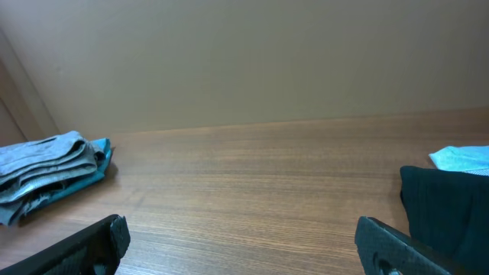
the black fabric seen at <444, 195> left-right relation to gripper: Right
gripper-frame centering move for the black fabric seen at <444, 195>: Right 0.238 meters, then down 0.113 meters
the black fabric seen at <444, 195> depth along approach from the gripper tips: 0.165 meters
